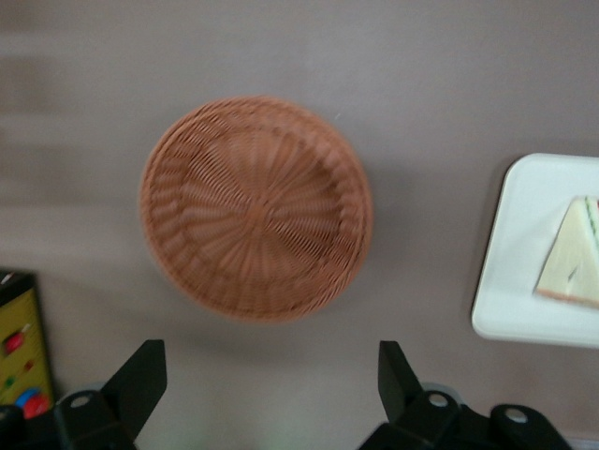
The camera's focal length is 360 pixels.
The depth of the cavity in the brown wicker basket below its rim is 4.6 centimeters.
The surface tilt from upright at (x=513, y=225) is 90°.
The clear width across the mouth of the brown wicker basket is 27.5 centimeters.
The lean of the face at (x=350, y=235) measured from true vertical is 33°.
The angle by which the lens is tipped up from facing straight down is 18°.
